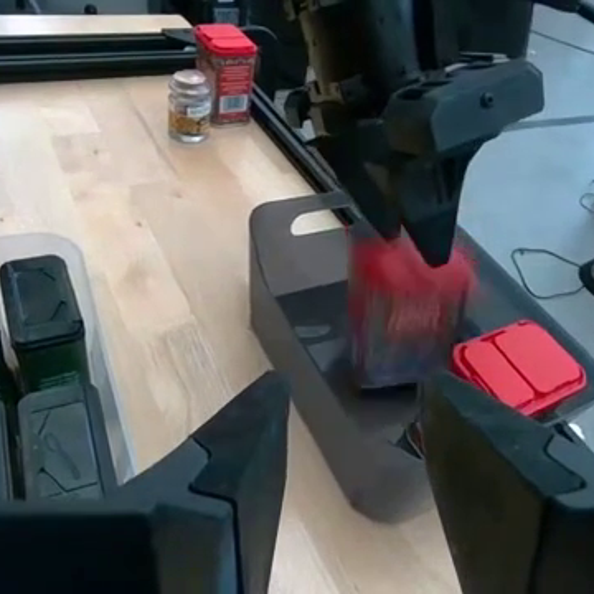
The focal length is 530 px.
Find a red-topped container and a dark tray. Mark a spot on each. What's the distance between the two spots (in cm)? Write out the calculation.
Red-topped container: at (513, 362), depth ≈ 27.5 cm
Dark tray: at (312, 297), depth ≈ 40.1 cm
Gap in the image plane ≈ 10.6 cm
Depth gap = 40.1 − 27.5 = 12.6 cm
Distance = √(gap in the image plane² + depth gap²) = √(10.6² + 12.6²) = 16.5 cm
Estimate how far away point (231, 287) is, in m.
0.398
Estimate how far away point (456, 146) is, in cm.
20.0
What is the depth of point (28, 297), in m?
0.248
